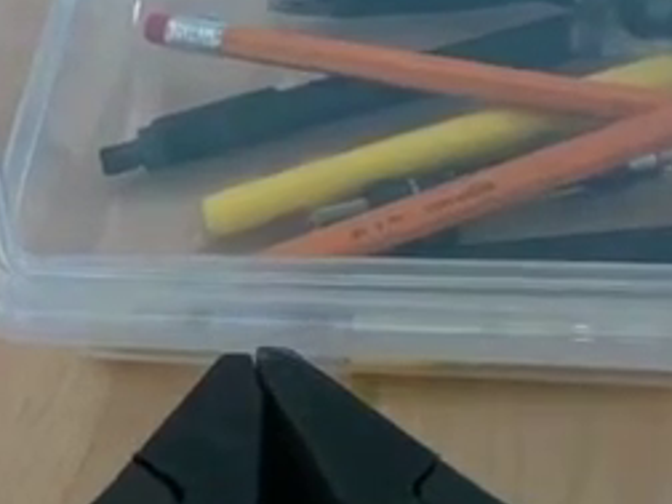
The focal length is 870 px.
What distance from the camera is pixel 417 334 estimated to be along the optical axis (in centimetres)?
16.0

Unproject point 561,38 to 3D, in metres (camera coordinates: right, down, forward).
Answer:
(0.049, -0.048, 0.208)

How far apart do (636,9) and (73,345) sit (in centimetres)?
14.8

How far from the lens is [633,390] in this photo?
0.164 metres

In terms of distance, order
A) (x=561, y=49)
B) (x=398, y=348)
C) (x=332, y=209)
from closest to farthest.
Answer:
(x=398, y=348) → (x=332, y=209) → (x=561, y=49)

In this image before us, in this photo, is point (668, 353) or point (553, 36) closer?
point (668, 353)

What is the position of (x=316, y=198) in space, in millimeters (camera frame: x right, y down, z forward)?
(-5, -11, 183)

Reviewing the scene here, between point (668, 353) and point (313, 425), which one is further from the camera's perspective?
point (668, 353)

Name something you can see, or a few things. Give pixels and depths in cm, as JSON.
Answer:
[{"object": "yellow pen", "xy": [457, 148], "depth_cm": 19.1}, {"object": "orange pencil", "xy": [540, 92], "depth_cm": 19.8}]

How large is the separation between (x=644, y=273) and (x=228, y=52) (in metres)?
0.101

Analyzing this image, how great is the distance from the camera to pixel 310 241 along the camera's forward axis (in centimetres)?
17.7

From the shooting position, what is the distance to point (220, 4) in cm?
21.4

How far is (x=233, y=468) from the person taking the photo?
73 mm

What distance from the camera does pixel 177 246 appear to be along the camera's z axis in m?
0.177

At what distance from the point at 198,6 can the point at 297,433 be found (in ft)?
0.512

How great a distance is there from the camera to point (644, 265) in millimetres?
176

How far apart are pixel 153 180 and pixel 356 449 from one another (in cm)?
12.0

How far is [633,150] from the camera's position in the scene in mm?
191
